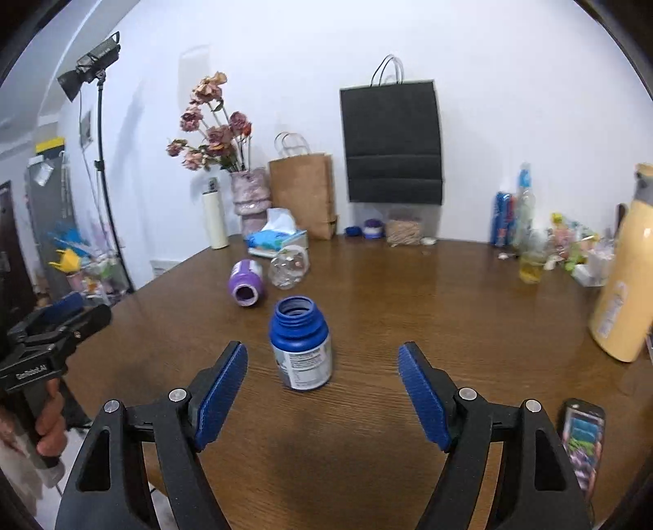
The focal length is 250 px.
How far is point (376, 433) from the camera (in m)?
0.203
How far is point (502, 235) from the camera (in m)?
0.585
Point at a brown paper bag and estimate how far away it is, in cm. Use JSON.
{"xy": [302, 196], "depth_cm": 72.8}
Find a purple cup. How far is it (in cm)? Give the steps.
Pixel: (245, 283)
Edges: (227, 284), (263, 281)
Apparent span = sqrt((263 - 227)^2 + (284 - 281)^2) = 36 px
Real span ≈ 6.3 cm
Distance from the camera = focal length * real span / apparent span = 250 * 6.3 / 36 = 43.8 cm
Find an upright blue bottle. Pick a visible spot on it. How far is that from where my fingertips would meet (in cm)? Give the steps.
Where the fingertips would meet: at (325, 345), depth ≈ 12.9 cm
Upright blue bottle: at (301, 347), depth ≈ 23.0 cm
Forward = object depth - fingertip depth = 23.0 - 12.9 = 10.1 cm
Right of the fingertips ≈ -2.2 cm
Down from the fingertips ≈ 3.1 cm
Straight-line distance = sqrt(forward^2 + right^2 + down^2) = sqrt(10.1^2 + (-2.2)^2 + 3.1^2) = 10.8 cm
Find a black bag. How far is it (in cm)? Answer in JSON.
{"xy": [392, 143], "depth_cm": 52.5}
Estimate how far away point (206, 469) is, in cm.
16.6
